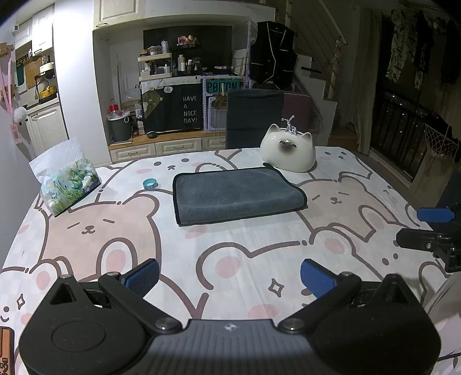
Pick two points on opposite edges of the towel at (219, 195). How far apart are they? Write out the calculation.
True size: about 30.3 cm
Endpoints: (173, 201), (298, 187)
Size in pixels = sqrt((298 - 173)^2 + (201 - 187)^2) = 126 px
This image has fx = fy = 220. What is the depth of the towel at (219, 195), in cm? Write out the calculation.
Distance = focal length * true size / size in pixels = 220 * 30.3 / 126 = 52.9 cm
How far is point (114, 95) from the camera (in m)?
1.93
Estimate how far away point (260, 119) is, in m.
1.29
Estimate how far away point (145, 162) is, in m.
0.65
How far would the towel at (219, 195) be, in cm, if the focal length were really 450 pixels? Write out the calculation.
Distance = focal length * true size / size in pixels = 450 * 30.3 / 126 = 108.2 cm
